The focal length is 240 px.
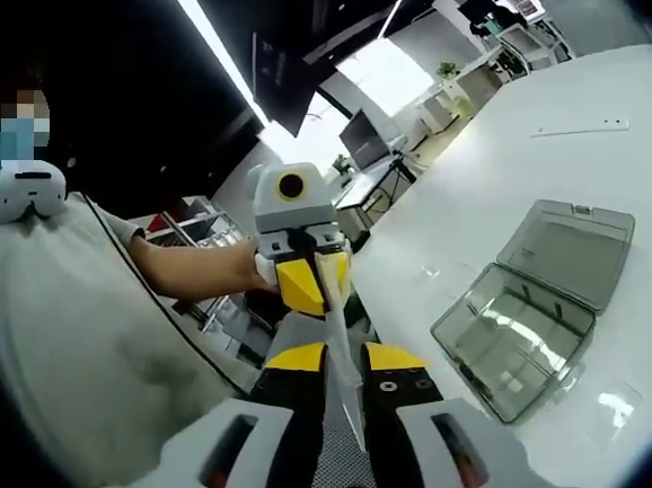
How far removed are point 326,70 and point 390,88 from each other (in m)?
1.374

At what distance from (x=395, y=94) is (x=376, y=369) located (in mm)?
5245

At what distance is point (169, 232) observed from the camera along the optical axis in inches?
81.43

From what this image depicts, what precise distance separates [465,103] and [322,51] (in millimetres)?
2565

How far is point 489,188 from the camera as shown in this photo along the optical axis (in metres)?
0.414

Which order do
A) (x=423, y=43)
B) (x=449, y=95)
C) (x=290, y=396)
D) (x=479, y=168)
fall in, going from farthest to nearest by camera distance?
(x=423, y=43)
(x=449, y=95)
(x=479, y=168)
(x=290, y=396)

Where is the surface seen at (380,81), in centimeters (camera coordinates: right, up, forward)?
(109.3, 334.1, 397.3)

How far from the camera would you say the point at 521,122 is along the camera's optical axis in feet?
1.428

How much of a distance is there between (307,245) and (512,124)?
719 millimetres

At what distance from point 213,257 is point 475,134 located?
878mm

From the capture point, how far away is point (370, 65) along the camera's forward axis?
3.856m

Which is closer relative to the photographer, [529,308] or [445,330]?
[529,308]

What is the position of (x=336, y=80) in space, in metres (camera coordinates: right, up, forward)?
(0.185, 3.318, 4.006)

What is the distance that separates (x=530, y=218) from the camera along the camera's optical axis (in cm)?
22.9

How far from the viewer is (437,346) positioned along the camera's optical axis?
27.5 centimetres

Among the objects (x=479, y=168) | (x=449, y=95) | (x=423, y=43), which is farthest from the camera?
(x=423, y=43)

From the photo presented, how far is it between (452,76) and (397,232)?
4279 mm

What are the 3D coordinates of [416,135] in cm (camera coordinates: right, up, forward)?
(187.6, 225.6, 433.4)

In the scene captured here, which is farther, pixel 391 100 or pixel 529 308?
pixel 391 100

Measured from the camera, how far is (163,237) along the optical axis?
6.640 ft

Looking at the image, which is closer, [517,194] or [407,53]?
[517,194]

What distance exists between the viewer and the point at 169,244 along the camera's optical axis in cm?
214.4

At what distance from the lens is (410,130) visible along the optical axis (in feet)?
14.124
